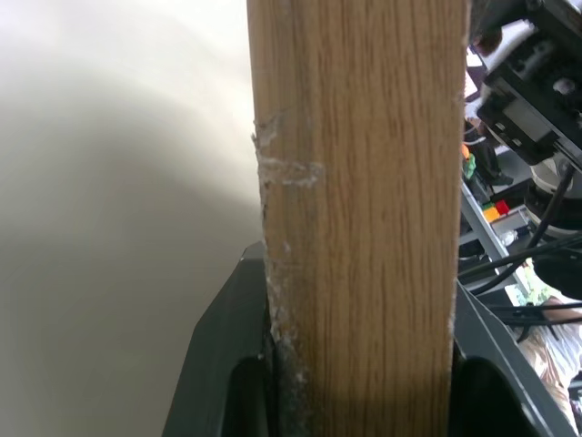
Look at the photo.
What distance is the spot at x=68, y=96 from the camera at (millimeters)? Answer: 133 mm or so.
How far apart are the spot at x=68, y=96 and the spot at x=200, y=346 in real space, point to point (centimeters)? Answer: I'd say 12.0 cm.
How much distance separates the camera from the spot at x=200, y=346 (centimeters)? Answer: Roughly 6.1 cm.
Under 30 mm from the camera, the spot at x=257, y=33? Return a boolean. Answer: false
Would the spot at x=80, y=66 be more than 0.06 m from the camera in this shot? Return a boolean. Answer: true
